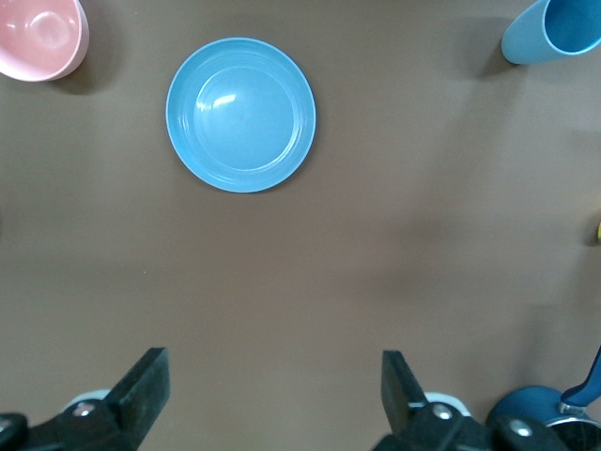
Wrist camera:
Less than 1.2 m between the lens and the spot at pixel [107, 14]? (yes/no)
Yes.
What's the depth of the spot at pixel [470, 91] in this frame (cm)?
Somewhere near 50.4 cm.
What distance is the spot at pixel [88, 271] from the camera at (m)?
The camera is 0.551 m from the spot at pixel [88, 271].
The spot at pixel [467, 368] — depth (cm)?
About 60.2 cm from the camera.
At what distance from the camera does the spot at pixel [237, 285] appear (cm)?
Close to 56.1 cm.
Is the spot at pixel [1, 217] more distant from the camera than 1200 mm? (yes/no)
No.
